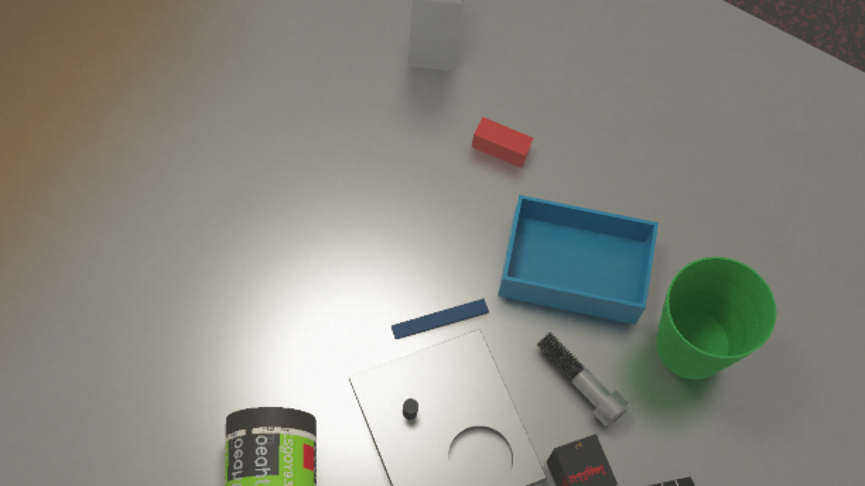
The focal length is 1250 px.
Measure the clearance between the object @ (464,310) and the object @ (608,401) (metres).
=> 0.05m
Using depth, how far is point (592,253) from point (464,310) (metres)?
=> 0.11m
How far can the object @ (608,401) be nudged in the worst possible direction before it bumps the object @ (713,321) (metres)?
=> 0.04m
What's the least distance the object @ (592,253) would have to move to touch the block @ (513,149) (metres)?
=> 0.04m
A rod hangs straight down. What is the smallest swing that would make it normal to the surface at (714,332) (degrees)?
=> 1 deg
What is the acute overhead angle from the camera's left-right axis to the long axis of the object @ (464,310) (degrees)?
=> 19 deg
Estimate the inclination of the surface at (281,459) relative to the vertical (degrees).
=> 72 deg
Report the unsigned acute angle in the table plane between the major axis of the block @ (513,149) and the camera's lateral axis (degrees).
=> 24 deg
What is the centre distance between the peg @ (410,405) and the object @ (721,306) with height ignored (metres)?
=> 0.22m
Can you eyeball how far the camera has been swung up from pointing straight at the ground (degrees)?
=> 24 deg
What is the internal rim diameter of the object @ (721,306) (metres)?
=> 0.07m
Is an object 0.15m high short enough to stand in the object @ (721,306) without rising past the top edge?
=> No
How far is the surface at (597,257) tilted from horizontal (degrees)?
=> 0 deg
